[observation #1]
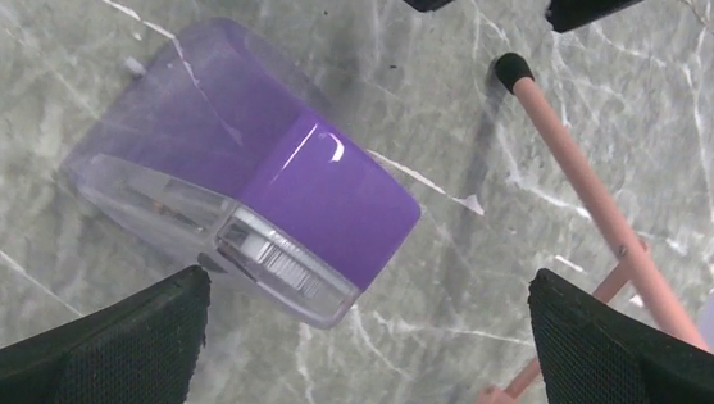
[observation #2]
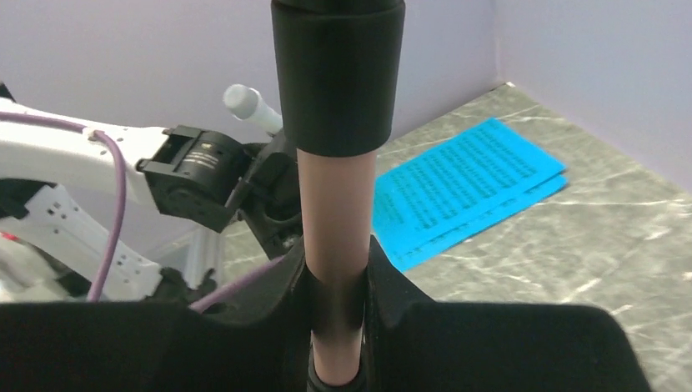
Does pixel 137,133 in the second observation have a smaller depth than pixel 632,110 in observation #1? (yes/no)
Yes
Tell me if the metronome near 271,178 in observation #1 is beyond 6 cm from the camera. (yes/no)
Yes
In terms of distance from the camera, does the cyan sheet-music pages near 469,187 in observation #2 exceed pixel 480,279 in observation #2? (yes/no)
Yes
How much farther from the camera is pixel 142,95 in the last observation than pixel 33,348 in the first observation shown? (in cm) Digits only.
56.9
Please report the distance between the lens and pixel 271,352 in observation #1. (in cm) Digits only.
33.5
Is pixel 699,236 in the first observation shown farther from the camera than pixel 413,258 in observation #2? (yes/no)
No
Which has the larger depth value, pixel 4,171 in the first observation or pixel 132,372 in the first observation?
pixel 4,171 in the first observation
